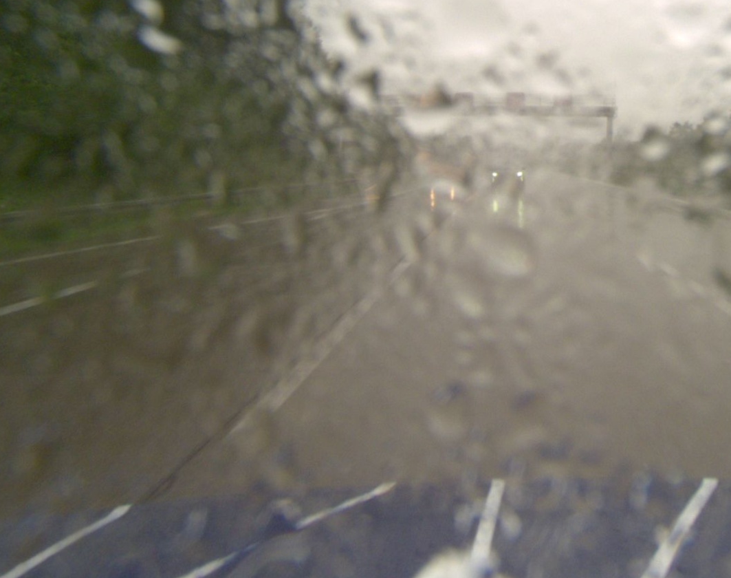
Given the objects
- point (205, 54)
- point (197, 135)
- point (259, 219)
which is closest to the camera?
point (259, 219)

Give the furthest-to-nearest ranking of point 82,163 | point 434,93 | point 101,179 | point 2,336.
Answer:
point 434,93 > point 101,179 > point 82,163 > point 2,336

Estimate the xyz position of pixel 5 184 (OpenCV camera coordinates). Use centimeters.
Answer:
(-1017, -327, 2075)

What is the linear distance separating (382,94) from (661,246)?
142 ft

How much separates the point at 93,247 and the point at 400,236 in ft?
21.7

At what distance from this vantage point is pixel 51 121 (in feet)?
71.9

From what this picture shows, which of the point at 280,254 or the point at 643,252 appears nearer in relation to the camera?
the point at 643,252

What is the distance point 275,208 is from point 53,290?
1582cm

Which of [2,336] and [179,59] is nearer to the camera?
[2,336]

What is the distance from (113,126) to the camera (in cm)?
2258

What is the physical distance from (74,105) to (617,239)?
18.2m

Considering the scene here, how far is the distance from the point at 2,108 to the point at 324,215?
32.2 feet

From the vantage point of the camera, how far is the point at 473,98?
166 feet

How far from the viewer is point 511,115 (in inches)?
1970

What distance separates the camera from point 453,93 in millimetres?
49960

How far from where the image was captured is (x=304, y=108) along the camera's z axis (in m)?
52.9

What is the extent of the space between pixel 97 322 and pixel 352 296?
9.18 ft

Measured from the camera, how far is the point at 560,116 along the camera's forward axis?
49.1m

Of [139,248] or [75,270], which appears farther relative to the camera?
[139,248]

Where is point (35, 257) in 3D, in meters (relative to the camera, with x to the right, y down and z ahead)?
(-6.40, -0.83, 14.49)

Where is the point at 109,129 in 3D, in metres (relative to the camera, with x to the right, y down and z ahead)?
(-8.62, -5.76, 23.62)

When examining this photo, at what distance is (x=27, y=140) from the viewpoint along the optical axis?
20840 mm

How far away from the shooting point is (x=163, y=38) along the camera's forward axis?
54.2m
